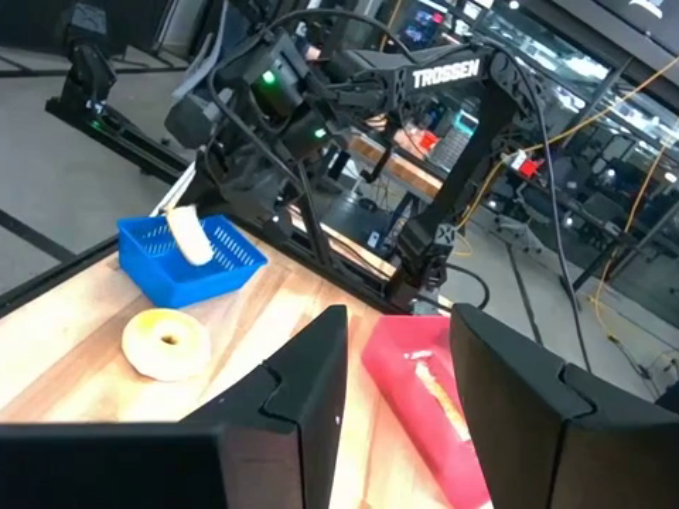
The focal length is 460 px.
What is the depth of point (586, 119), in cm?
367.4
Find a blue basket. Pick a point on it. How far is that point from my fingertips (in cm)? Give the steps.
Where the fingertips would meet: pixel (409, 333), depth: about 10.9 cm
Blue basket: pixel (171, 283), depth: about 48.3 cm
Forward = object depth - fingertip depth = 48.3 - 10.9 = 37.4 cm
Right of the fingertips: about -21.3 cm
Down from the fingertips: about 1.2 cm
Straight-line distance = sqrt(forward^2 + right^2 + down^2) = sqrt(37.4^2 + (-21.3)^2 + 1.2^2) = 43.1 cm
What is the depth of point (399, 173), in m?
1.685
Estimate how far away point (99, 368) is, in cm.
42.3
